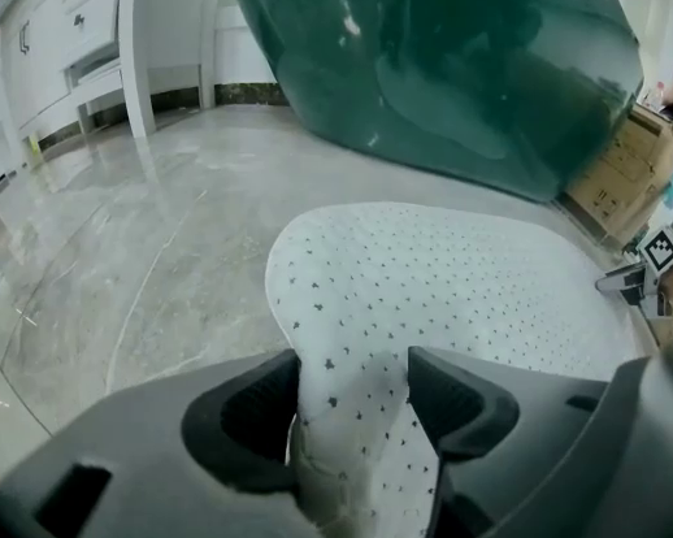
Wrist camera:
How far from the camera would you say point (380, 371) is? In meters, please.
Roughly 0.104 meters.
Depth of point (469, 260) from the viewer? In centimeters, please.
It's about 18.0 centimeters away.
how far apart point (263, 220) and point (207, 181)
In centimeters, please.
~12.5 centimeters
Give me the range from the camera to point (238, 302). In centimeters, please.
I'd estimate 12.9 centimeters.
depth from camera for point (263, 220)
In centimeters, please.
Depth: 18.6 centimeters.
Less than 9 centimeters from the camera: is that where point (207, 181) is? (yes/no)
no
